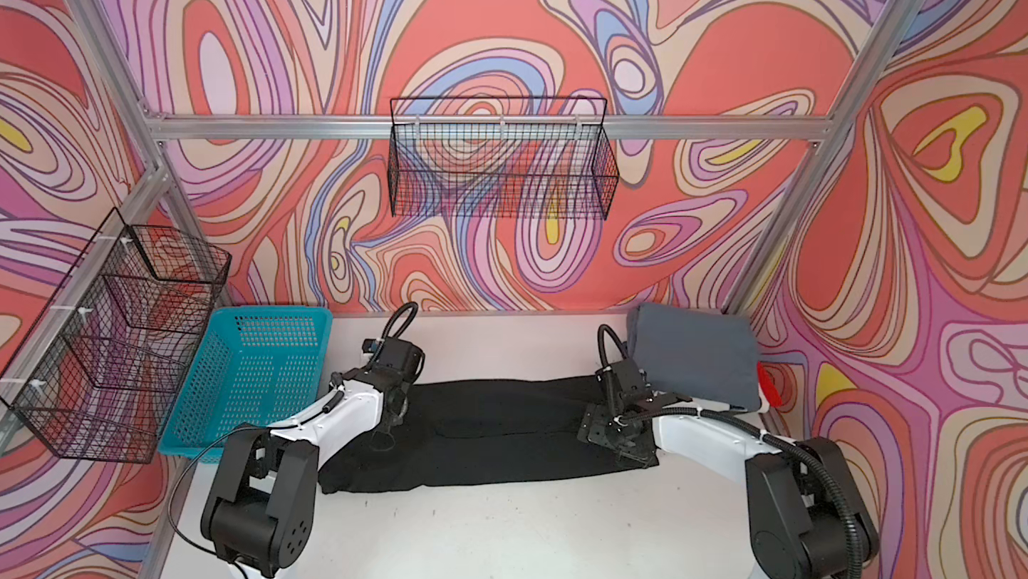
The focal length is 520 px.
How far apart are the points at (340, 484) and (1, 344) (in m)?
0.511
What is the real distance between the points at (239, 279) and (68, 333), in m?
0.542
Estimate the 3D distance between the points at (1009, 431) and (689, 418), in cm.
38.9
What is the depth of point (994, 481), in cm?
65.6
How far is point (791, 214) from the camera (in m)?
1.057
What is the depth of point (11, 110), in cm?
66.3
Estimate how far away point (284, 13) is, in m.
0.821
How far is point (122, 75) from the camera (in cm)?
84.4
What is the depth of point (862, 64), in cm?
85.4
